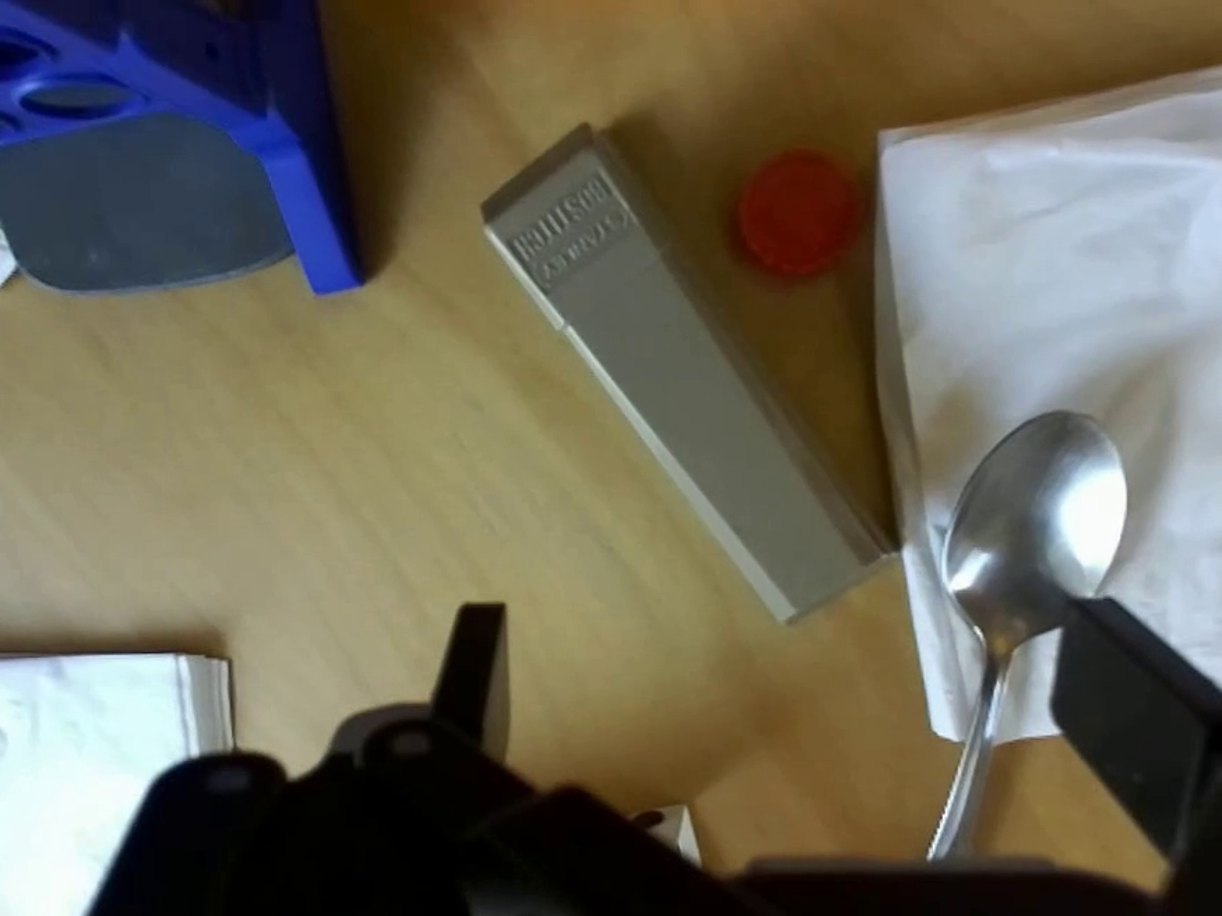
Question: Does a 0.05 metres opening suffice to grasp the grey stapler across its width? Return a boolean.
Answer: true

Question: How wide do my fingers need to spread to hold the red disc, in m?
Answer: 0.034 metres

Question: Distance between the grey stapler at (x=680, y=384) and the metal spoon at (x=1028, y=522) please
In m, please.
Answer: 0.093 metres

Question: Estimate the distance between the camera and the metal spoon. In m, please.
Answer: 0.251 metres

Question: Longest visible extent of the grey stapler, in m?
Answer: 0.124 metres

